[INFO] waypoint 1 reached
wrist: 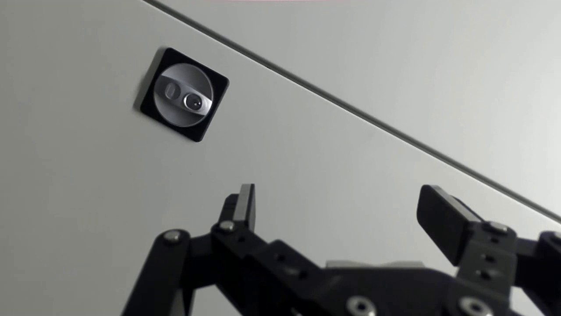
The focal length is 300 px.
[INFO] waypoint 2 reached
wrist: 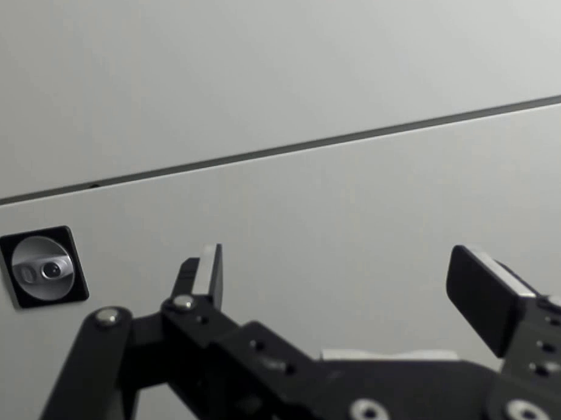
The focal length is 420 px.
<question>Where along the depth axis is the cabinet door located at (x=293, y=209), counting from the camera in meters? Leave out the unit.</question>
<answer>0.389</answer>
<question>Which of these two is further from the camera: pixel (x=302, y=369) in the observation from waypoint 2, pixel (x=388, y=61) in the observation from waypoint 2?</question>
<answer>pixel (x=388, y=61) in the observation from waypoint 2</answer>
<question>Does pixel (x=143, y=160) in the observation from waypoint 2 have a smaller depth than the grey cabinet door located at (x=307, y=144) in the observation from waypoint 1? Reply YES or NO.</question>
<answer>NO</answer>
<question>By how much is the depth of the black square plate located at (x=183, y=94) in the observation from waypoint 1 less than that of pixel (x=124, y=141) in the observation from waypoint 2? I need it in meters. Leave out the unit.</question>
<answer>0.063</answer>
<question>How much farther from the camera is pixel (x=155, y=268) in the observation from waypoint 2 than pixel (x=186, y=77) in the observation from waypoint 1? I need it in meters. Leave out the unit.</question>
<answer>0.075</answer>
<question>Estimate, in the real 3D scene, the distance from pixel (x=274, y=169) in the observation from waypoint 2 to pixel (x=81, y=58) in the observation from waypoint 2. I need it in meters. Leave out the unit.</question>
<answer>0.210</answer>
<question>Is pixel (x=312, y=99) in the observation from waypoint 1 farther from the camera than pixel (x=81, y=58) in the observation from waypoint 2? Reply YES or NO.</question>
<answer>NO</answer>
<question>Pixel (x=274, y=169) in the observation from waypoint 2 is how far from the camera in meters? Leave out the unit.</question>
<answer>0.381</answer>
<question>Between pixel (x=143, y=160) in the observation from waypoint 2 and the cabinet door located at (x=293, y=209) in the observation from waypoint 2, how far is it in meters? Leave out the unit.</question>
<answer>0.150</answer>
